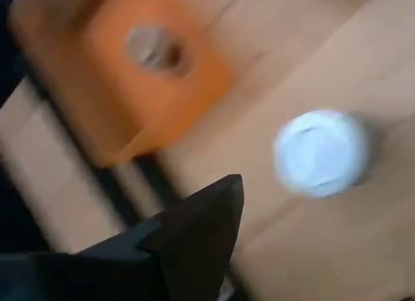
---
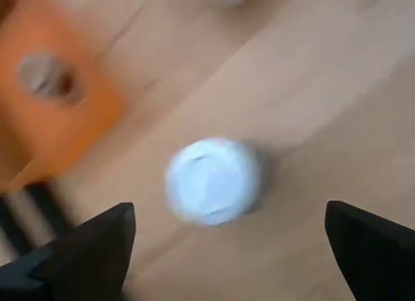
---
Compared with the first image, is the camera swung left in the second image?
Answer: no
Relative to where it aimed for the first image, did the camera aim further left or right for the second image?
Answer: right
